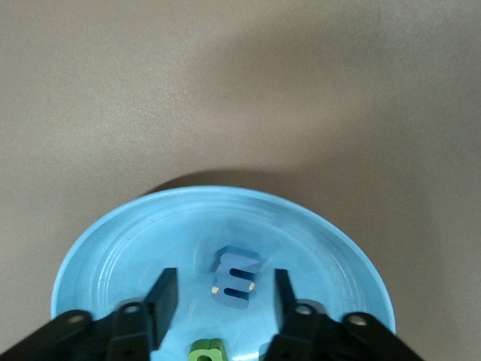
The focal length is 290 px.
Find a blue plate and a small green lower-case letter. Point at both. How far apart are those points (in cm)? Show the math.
Blue plate: at (179, 227), depth ≈ 17.1 cm
Small green lower-case letter: at (204, 350), depth ≈ 19.0 cm
Gap in the image plane ≈ 8.4 cm
Depth gap = 19.0 − 17.1 = 1.9 cm
Total distance = √(gap in the image plane² + depth gap²) = √(8.4² + 1.9²) = 8.6 cm
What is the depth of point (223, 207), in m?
0.16
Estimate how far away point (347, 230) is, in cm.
17.0
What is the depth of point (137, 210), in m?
0.15
